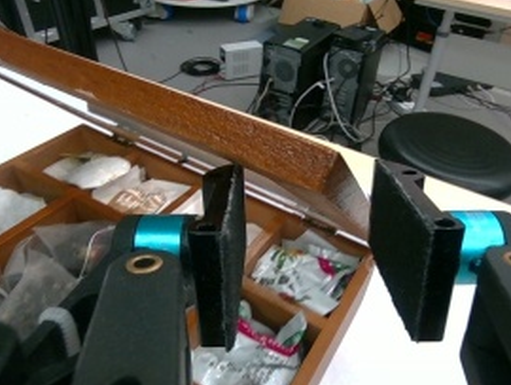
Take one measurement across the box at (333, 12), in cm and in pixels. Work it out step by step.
Real size ≈ 70.0 cm
Opposite edges: (281, 12), (400, 12)
Size in the image = 400 − 281 = 119 px
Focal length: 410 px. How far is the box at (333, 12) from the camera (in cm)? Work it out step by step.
Depth = focal length × real size ÷ size in the image = 410 × 70.0 ÷ 119 = 241.2 cm
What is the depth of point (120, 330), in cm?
5.9
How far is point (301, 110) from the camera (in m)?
1.674
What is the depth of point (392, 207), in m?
0.101
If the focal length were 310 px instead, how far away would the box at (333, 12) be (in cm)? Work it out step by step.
Depth = focal length × real size ÷ size in the image = 310 × 70.0 ÷ 119 = 182.4 cm
